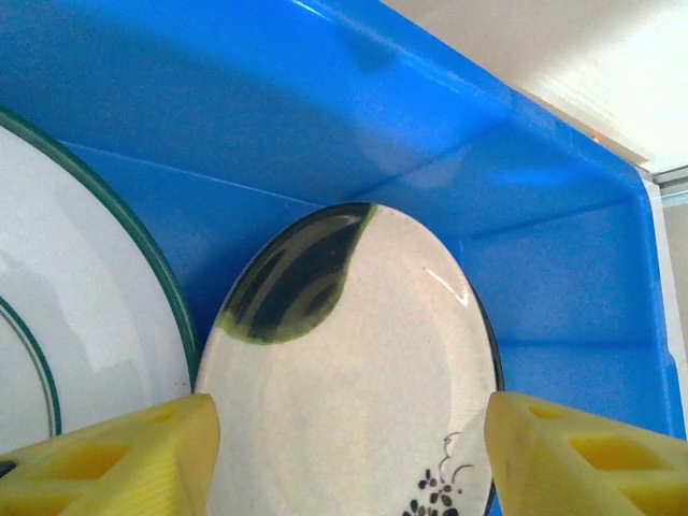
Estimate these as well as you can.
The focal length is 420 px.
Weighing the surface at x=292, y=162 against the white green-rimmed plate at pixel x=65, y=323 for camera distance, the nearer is the white green-rimmed plate at pixel x=65, y=323.
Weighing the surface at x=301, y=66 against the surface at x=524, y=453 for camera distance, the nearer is the surface at x=524, y=453.
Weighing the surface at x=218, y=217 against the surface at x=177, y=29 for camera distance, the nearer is the surface at x=177, y=29.
